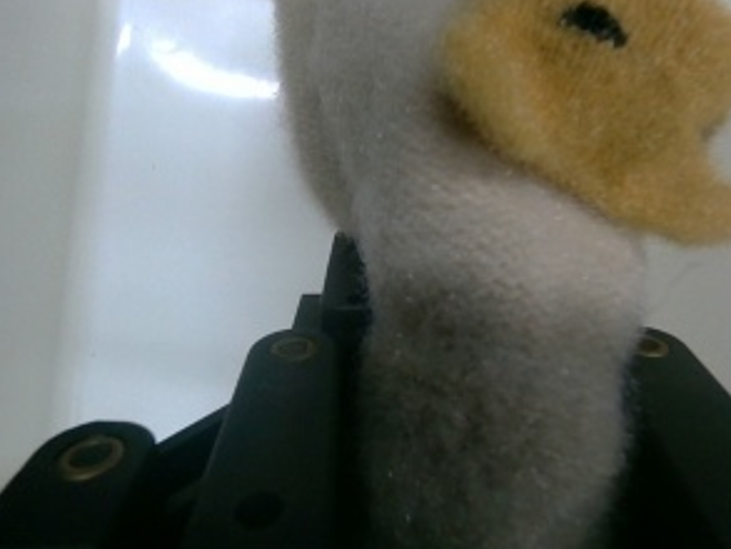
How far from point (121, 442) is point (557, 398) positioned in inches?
2.03

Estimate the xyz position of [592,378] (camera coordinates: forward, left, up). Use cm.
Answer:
(6.4, -2.8, -1.3)

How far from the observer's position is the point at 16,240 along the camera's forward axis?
17.0 cm

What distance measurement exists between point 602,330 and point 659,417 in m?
0.013

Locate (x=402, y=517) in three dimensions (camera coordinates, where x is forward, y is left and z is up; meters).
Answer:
(0.066, -0.005, -0.030)

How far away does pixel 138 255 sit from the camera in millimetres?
185

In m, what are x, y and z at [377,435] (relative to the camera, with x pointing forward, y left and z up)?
(0.069, -0.002, -0.021)

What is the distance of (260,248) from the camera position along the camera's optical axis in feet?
0.636

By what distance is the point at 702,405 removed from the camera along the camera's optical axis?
66 mm

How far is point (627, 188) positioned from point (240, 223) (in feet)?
0.493

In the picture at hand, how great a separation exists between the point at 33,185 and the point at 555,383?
6.72 inches

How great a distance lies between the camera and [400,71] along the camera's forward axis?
2.71 inches

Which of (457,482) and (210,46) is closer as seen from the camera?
(457,482)

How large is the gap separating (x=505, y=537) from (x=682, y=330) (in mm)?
201

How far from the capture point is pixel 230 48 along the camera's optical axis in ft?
0.637

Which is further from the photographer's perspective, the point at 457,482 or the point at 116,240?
the point at 116,240

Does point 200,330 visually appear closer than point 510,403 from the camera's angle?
No

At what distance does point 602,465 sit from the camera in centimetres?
6.3

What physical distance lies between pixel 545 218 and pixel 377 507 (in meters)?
0.041

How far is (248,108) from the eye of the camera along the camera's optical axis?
194mm

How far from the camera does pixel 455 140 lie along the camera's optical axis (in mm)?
66
